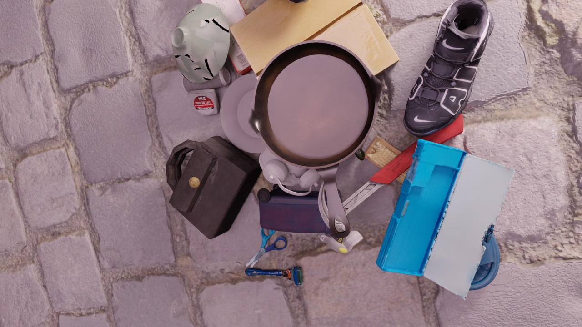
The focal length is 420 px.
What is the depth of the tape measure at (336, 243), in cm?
85.7
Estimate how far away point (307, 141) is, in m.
0.740
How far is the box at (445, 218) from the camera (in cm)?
73.7
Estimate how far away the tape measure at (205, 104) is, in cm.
94.9
